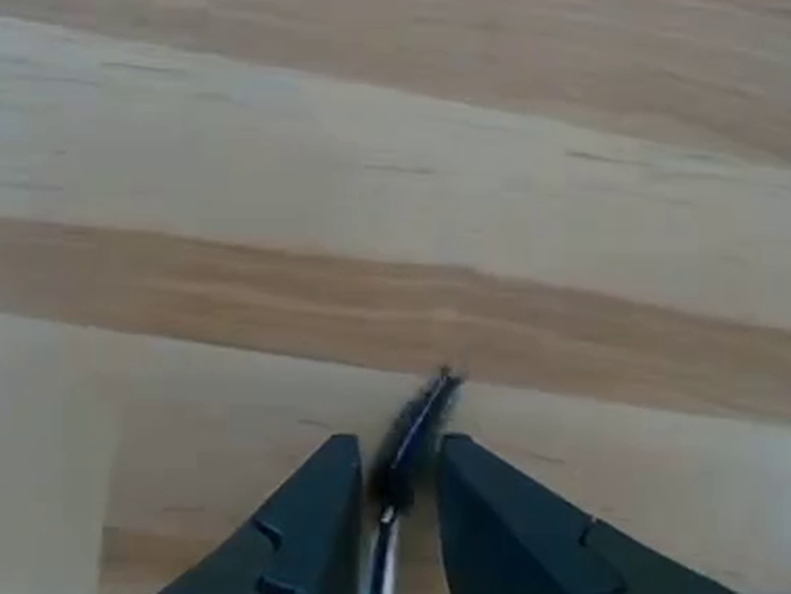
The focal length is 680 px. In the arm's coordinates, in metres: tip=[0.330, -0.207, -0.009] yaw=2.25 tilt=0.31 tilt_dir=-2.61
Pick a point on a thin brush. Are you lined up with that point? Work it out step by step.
Thin brush: at (407, 450)
Spot straight below the gripper: (410, 461)
Gap right in the picture ≈ -0.001 m
Gap up in the picture ≈ 0.002 m
Picture right, in the arm's axes = (cos(yaw), sin(yaw)) = (cos(2.25), sin(2.25)) = (-0.628, 0.778)
Picture up, in the arm's axes = (-sin(yaw), cos(yaw)) = (-0.778, -0.628)
Move = gap right · picture right + gap up · picture up = -0.001 · (-0.628, 0.778) + 0.002 · (-0.778, -0.628) = (-0.001, -0.002) m
New position = tip + move = (0.330, -0.207) + (-0.001, -0.002) = (0.329, -0.209) m
Distance to move = √((-0.001)² + (-0.002)²) = 0.002 m
Lined up (within 0.02 m)? 0.002 < 0.02, so yes
